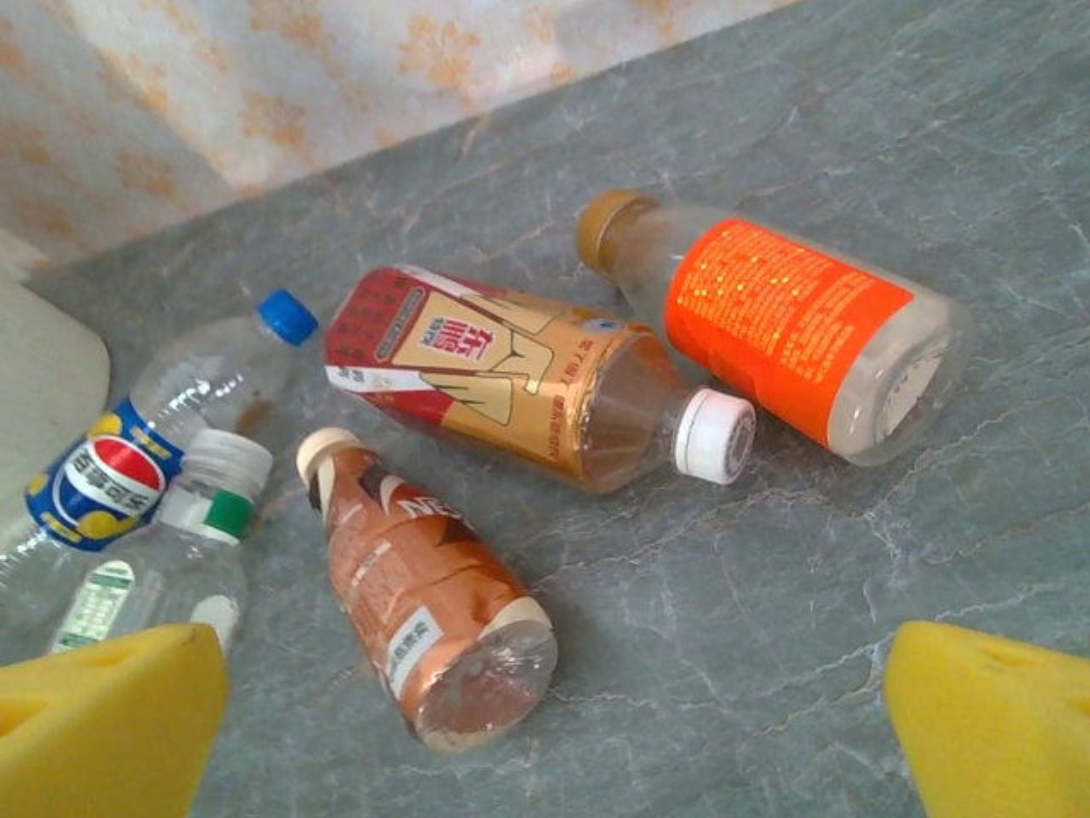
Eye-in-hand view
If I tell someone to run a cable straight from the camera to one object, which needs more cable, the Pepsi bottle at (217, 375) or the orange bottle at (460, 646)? The Pepsi bottle.
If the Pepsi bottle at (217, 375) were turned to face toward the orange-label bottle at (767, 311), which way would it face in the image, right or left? Right.
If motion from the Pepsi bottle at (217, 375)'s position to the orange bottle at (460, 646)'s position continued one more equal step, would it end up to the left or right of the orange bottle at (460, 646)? Right.
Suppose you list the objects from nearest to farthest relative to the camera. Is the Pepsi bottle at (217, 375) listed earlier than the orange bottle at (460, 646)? No.
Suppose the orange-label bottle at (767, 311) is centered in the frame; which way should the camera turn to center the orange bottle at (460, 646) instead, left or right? Left.
